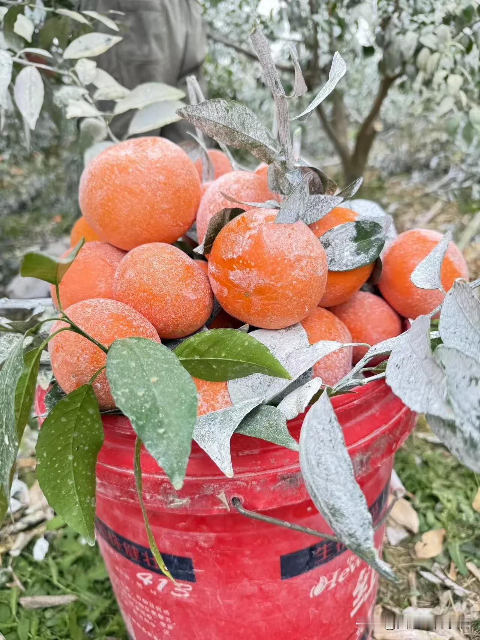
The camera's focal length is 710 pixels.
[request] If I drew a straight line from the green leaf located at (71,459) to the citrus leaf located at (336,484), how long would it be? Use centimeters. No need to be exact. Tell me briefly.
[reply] Looks like 17 cm.
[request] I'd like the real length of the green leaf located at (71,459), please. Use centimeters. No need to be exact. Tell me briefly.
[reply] 8 cm or so.
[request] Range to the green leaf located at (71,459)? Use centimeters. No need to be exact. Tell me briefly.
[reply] 43 cm or so.
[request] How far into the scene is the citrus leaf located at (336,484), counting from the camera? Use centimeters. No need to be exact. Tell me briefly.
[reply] Roughly 35 cm from the viewpoint.
